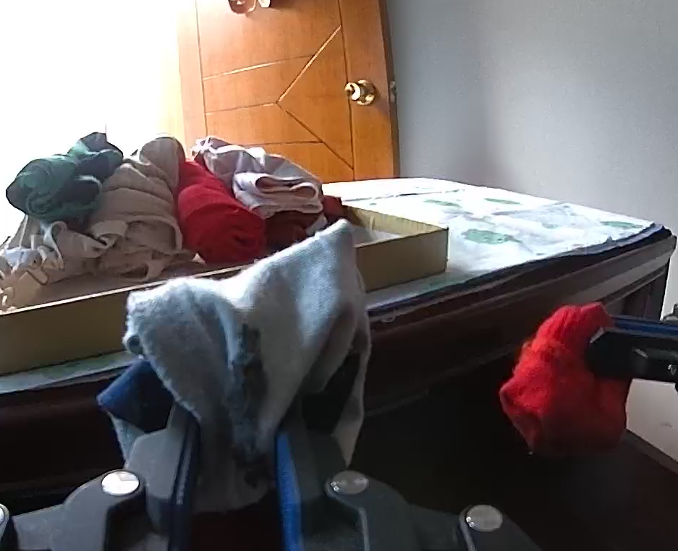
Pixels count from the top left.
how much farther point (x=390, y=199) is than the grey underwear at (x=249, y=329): 48cm
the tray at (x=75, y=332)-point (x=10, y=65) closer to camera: The tray at (x=75, y=332)
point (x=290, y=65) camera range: 105cm
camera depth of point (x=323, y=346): 10cm
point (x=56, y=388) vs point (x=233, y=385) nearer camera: Point (x=233, y=385)
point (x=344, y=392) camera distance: 10cm
